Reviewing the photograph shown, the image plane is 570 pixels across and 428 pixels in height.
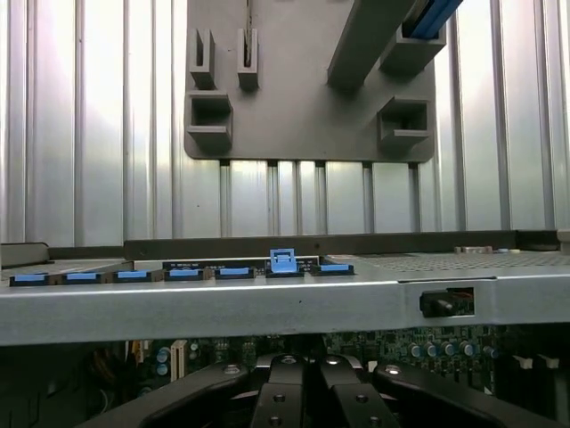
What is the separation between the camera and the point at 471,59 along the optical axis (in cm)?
30.6

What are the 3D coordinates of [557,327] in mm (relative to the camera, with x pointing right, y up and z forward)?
(211, -84, 268)

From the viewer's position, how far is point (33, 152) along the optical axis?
281mm

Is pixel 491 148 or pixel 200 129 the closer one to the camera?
pixel 200 129

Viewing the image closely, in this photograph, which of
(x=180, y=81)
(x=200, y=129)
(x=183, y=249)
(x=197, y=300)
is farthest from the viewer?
(x=180, y=81)

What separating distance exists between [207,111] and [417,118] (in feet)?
0.526

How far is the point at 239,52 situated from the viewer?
26.9 centimetres

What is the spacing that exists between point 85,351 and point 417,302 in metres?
0.190

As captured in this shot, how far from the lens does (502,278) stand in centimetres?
12.3

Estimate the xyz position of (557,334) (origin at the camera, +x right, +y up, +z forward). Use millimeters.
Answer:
(211, -90, 268)

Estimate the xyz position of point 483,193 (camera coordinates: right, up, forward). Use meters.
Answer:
(0.170, 0.022, 0.297)

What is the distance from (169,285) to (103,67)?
0.247m

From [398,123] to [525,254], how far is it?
13.2 cm

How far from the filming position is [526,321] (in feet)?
0.402

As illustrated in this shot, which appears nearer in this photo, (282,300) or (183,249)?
(282,300)

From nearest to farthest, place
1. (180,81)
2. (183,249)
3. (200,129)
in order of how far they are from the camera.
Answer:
(200,129), (183,249), (180,81)

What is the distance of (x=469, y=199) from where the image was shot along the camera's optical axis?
0.296 meters

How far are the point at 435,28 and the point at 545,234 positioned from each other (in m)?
0.168

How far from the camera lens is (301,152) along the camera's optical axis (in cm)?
29.0

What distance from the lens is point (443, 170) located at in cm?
29.8

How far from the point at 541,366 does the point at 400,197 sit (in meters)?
0.162

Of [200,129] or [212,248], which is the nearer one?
[200,129]

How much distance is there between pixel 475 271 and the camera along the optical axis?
14.3 cm
